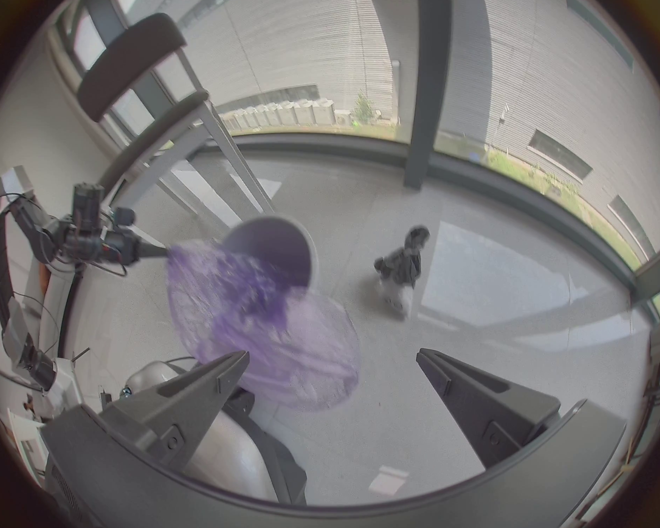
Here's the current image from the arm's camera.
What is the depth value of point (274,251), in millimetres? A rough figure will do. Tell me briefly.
It's 404 millimeters away.
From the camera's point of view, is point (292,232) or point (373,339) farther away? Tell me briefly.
Point (373,339).
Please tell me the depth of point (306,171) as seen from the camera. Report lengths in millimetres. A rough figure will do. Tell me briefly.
Estimated at 684 millimeters.
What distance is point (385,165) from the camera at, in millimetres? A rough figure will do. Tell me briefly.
It's about 611 millimeters away.
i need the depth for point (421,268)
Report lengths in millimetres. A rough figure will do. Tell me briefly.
It's 457 millimeters away.
